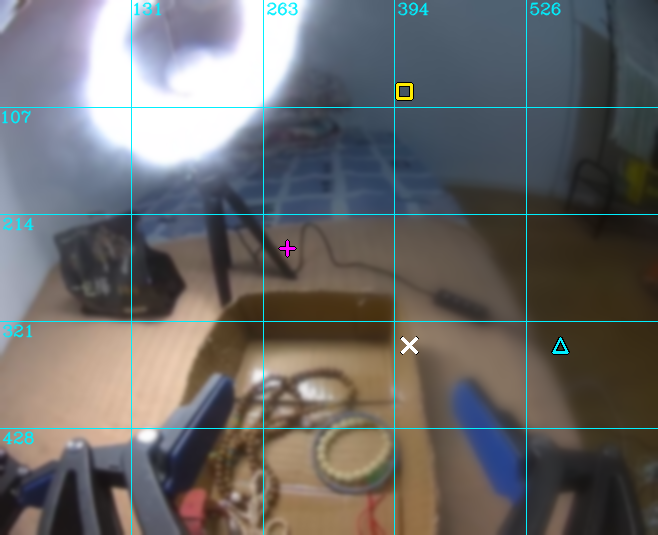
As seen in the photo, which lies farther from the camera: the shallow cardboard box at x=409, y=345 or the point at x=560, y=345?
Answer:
the point at x=560, y=345
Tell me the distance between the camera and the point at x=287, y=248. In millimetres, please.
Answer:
462 millimeters
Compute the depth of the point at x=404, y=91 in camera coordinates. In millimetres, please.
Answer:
1268 millimeters
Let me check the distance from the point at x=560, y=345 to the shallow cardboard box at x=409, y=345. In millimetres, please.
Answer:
748 millimeters
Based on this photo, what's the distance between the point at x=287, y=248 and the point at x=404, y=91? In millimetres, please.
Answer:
1290 millimeters
